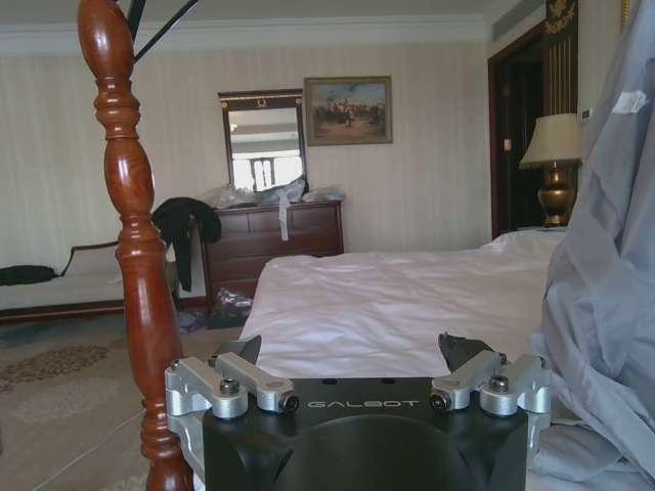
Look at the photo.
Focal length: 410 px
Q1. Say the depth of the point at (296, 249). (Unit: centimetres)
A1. 336.3 centimetres

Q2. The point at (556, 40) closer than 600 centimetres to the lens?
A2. Yes

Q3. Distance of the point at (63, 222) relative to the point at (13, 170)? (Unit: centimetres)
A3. 60.2 centimetres

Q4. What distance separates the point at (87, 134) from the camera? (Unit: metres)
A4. 3.544 metres

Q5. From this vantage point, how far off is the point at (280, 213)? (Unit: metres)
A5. 3.268 metres

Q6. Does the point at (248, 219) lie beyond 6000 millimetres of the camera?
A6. No

